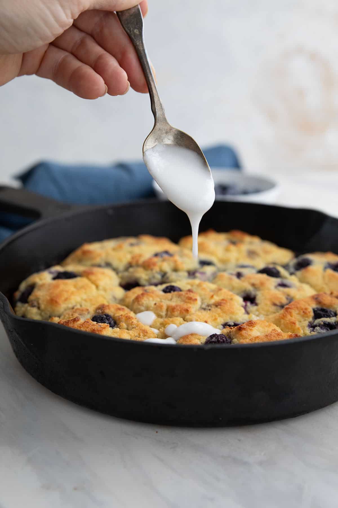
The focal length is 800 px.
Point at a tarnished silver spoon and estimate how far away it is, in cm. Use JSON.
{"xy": [157, 109], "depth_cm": 50.8}
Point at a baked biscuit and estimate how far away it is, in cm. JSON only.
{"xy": [143, 260], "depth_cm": 58.6}
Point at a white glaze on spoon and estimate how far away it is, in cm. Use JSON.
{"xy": [183, 181], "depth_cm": 50.8}
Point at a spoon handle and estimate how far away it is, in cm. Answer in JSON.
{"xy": [139, 45], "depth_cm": 51.2}
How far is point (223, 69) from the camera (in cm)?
101.7
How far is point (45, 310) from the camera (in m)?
0.53
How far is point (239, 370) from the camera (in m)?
0.42
